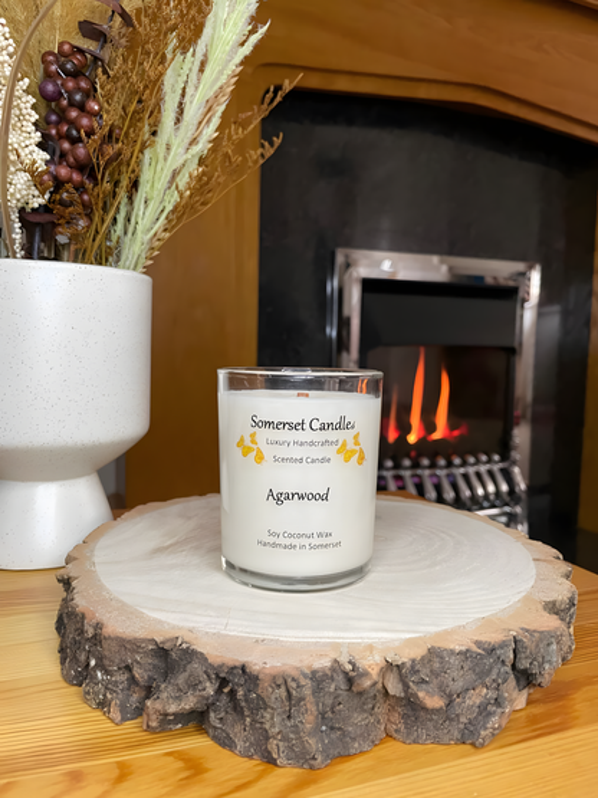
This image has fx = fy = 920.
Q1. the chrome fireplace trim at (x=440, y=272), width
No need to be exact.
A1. Roughly 45 cm.

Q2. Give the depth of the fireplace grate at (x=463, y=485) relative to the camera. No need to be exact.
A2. 206 cm from the camera.

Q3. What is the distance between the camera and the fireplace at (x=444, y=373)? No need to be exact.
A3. 208 cm, roughly.

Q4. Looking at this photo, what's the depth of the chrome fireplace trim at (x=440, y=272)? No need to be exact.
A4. Around 194 cm.

